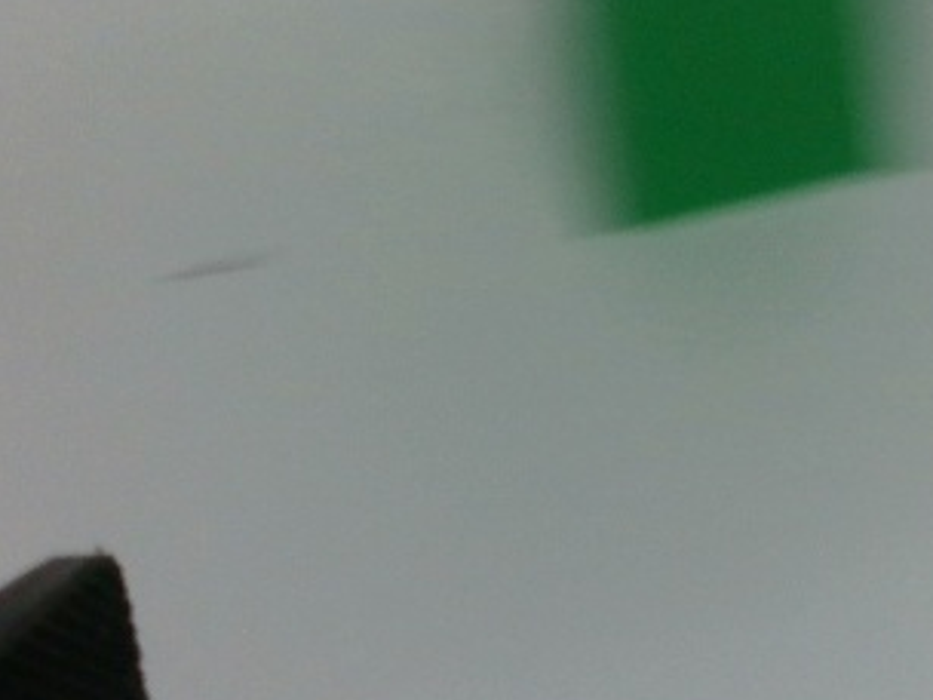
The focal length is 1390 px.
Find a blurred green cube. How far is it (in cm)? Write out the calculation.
Location: (731, 47)
Endpoints: (590, 73), (867, 33)
Apparent size = sqrt((867 - 590)**2 + (73 - 33)**2) = 280 px
Physical size ~ 4.6 cm
Distance = focal length * physical size / apparent size = 1390 * 4.6 / 280 = 22.8 cm
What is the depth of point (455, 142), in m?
0.275
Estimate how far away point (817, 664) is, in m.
0.293
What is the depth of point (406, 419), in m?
0.280
